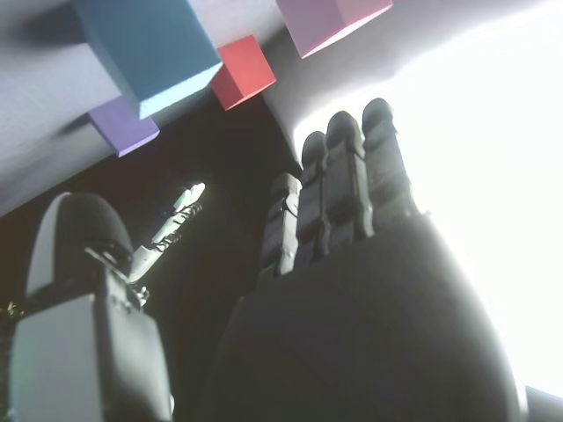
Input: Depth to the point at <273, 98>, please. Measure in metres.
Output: 0.643 m
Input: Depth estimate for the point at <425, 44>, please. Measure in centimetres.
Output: 39.7 cm
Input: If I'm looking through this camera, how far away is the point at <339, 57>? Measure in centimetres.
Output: 49.3 cm
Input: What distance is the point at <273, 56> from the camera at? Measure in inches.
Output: 22.9 in
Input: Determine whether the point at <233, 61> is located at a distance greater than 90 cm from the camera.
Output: nope
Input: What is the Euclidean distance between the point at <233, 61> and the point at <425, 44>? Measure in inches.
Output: 10.3 in
